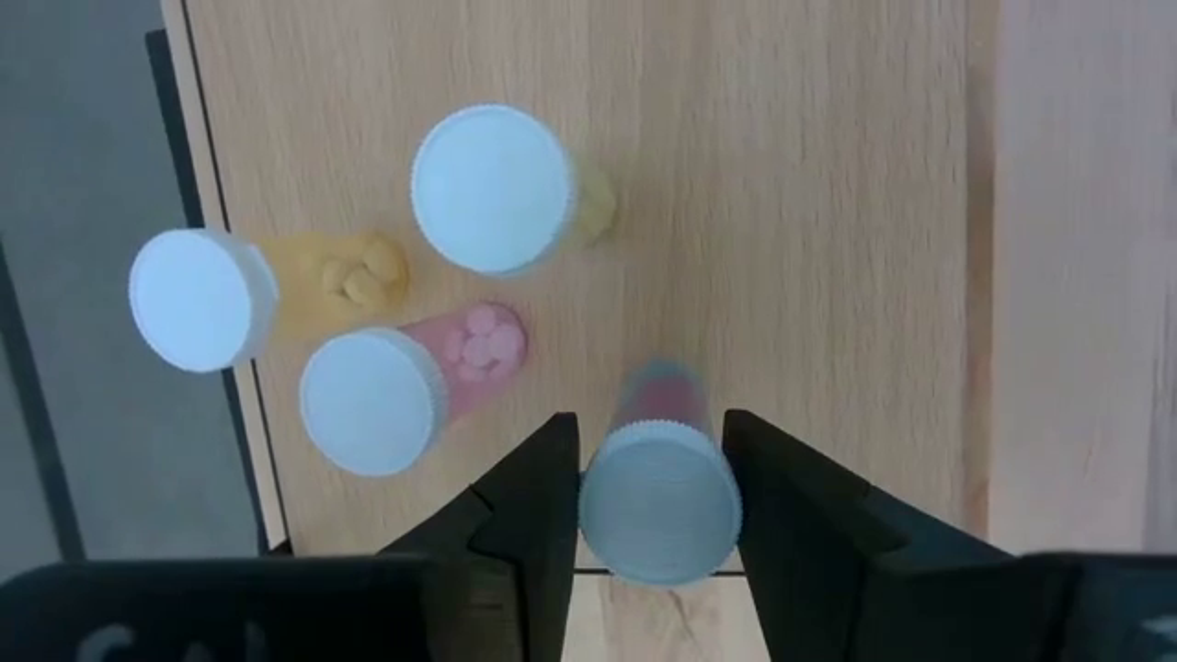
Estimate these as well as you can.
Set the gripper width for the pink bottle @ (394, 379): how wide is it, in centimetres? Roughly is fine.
2
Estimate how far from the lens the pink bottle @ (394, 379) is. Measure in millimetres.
102
